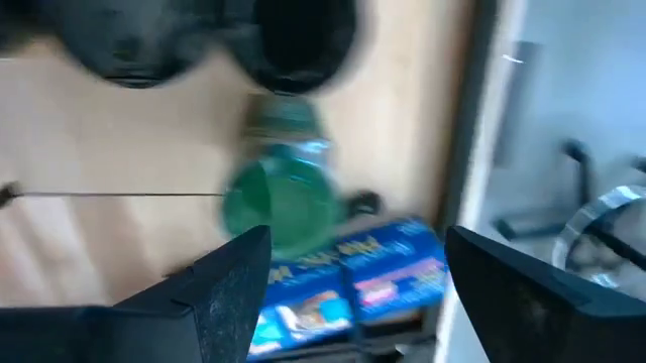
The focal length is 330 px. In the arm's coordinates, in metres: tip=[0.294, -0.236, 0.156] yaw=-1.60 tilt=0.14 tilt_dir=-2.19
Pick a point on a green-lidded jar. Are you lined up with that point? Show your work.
Green-lidded jar: at (281, 202)
Going straight down, the gripper lands at: (317, 118)
Error right in the picture ≈ -0.025 m
Error up in the picture ≈ 0.009 m (measured in the arm's xy plane; from this camera angle, the point appears below the landing spot)
Picture right, in the arm's axes = (cos(yaw), sin(yaw)) = (cos(-1.60), sin(-1.60)) = (-0.029, -1.000)
Picture up, in the arm's axes = (-sin(yaw), cos(yaw)) = (1.000, -0.029)
Move = error right * picture right + error up * picture up = -0.025 * (-0.029, -1.000) + 0.009 * (1.000, -0.029) = (0.010, 0.025) m
Target = tip + move = (0.294, -0.236) + (0.010, 0.025) = (0.304, -0.211) m
Distance to move = sqrt(0.010^2 + 0.025^2) = 0.027 m
Lined up (within 0.02 m)? 0.027 >= 0.02, so no
